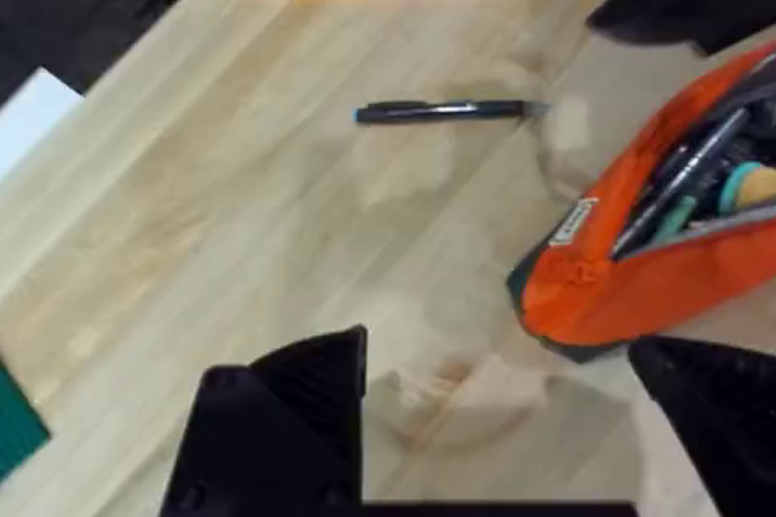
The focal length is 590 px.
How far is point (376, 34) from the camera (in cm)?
48.7
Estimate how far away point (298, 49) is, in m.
0.493
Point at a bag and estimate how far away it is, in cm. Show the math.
Pixel: (695, 242)
Edges: (638, 134), (742, 292)
Span in the image = √((742 - 638)² + (292 - 134)²) = 189 px
Actual span ≈ 11.0 cm
Distance from the camera = focal length × actual span / span in the image = 590 × 11.0 / 189 = 34.3 cm
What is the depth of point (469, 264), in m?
0.422
